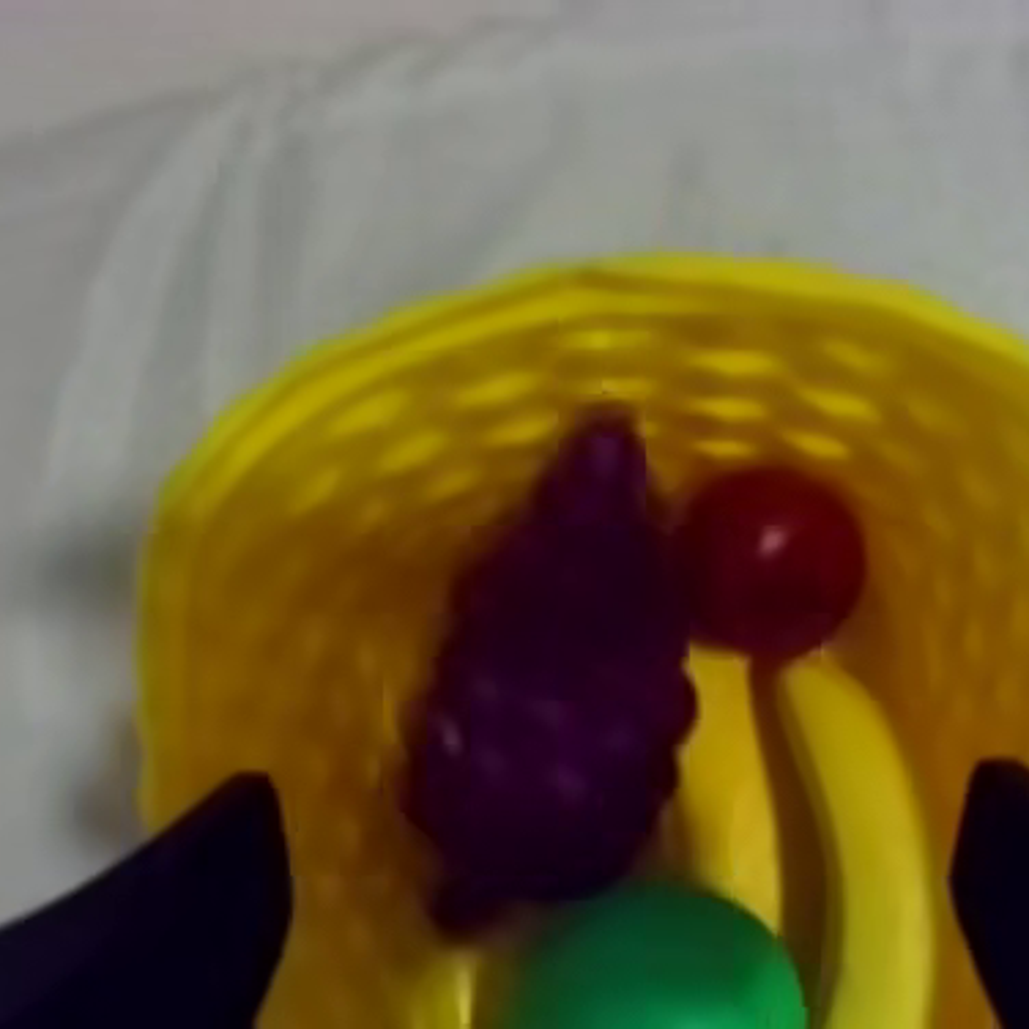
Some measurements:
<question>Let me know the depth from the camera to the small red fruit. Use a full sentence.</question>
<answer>From the lens, the small red fruit is about 266 mm away.</answer>
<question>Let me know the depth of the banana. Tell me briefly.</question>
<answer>From the lens, the banana is about 257 mm away.</answer>
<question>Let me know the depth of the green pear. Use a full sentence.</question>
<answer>From the lens, the green pear is about 230 mm away.</answer>
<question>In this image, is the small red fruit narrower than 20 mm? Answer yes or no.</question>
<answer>no</answer>
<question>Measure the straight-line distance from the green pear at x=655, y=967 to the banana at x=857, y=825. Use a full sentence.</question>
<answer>From the green pear to the banana it is 65 mm.</answer>
